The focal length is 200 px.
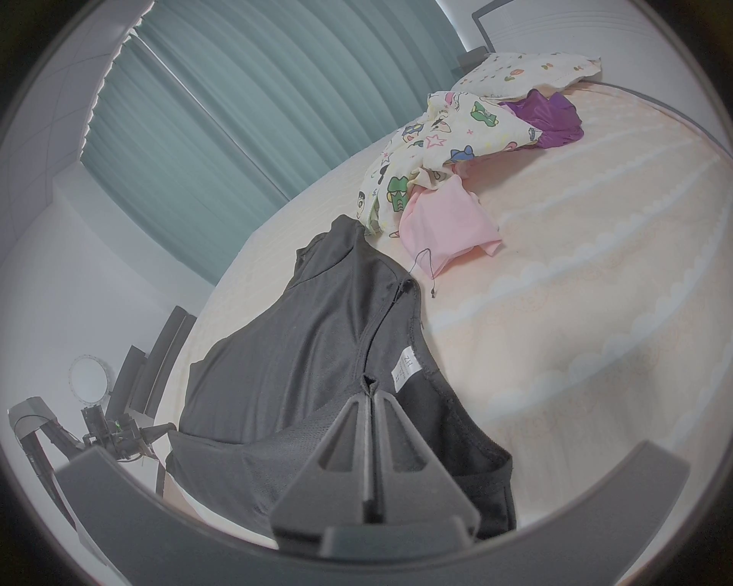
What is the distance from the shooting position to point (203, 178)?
48.34 inches

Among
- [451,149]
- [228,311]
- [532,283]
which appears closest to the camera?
[532,283]

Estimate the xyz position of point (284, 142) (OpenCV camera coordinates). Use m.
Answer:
(-0.577, -1.056, 1.119)

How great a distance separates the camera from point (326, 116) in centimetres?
102.1

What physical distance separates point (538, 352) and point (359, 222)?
0.819ft

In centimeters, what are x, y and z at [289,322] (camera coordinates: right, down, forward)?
(-11.0, 4.4, 27.2)

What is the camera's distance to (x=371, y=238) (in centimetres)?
29.2

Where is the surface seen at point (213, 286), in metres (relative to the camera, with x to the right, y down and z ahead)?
(-1.870, -0.072, 2.058)

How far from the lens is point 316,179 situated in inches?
52.63

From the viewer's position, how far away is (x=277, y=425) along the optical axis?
17.1cm

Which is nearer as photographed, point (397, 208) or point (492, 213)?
point (492, 213)

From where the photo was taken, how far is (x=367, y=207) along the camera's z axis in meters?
0.273

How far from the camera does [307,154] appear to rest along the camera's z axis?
1.198m

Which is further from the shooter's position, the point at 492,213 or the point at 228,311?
the point at 228,311

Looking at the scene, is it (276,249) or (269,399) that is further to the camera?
(276,249)

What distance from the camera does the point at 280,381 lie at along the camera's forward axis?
208 millimetres

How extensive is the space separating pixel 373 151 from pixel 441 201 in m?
0.726

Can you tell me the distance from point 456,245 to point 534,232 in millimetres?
83

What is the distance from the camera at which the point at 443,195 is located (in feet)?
0.585

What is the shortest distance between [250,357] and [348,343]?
200mm

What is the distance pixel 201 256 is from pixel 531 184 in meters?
2.592

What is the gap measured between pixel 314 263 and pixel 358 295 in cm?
13.0

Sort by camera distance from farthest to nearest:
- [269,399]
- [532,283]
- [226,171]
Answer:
[226,171] > [269,399] > [532,283]
